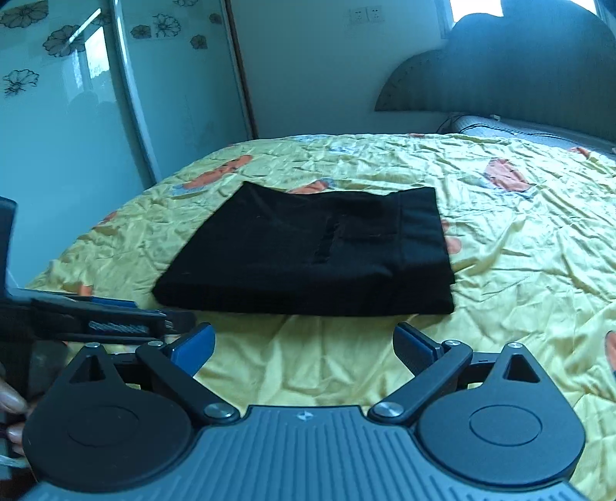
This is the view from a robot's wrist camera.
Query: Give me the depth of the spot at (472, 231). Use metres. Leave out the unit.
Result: 0.285
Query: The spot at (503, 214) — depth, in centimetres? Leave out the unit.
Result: 30.4
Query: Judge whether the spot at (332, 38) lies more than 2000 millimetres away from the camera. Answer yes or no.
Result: No
